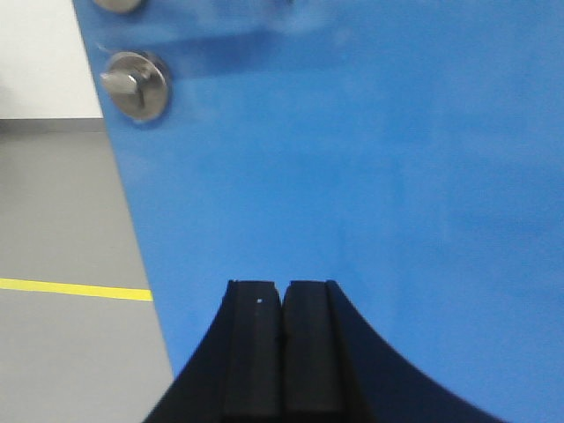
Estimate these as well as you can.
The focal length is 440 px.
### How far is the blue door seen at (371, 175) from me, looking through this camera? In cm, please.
33.9 centimeters

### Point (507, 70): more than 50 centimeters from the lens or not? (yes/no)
No

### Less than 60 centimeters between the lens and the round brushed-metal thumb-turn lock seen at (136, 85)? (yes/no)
Yes

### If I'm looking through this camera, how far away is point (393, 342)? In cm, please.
42.9 centimeters

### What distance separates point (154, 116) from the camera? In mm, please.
350 millimeters

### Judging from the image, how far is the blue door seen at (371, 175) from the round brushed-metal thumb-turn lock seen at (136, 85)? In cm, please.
18.9 centimeters

